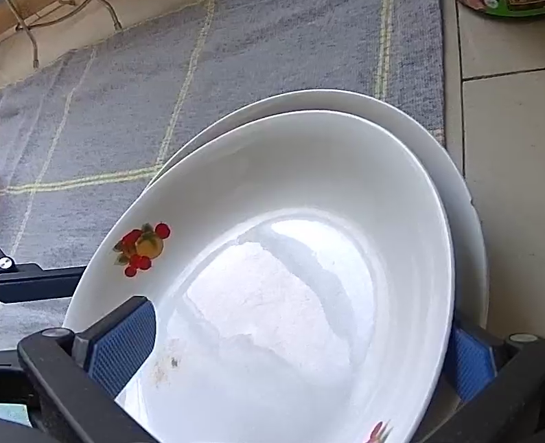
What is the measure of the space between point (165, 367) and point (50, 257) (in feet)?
0.623

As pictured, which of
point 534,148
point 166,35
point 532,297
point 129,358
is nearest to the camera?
point 129,358

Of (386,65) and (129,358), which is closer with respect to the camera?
(129,358)

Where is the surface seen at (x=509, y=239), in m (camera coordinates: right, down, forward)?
(0.092, 0.008, 0.184)

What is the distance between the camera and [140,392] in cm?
17.5

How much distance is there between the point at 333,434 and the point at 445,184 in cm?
8.3

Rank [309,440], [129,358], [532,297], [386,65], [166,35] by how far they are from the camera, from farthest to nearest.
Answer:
[166,35]
[386,65]
[532,297]
[309,440]
[129,358]

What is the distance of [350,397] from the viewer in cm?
14.4

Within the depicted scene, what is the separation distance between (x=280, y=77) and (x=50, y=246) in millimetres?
199

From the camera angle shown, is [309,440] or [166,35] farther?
[166,35]

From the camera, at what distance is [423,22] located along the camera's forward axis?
0.249 metres

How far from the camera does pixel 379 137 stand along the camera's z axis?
0.518ft

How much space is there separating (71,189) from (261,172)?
0.218m

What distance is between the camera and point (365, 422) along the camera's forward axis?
13.4 centimetres

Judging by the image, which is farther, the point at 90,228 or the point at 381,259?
the point at 90,228

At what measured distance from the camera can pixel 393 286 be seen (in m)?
0.144

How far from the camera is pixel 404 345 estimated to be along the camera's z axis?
0.429 ft

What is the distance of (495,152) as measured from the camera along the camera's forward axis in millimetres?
202

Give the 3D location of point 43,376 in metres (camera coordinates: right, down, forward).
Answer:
(-0.038, 0.026, 0.076)

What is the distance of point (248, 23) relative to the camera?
1.070 ft

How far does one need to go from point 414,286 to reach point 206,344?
8.6 cm

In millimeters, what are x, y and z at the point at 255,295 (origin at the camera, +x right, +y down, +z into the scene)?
(-6, 27, 184)

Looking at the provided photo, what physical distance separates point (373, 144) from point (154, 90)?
23.4 cm
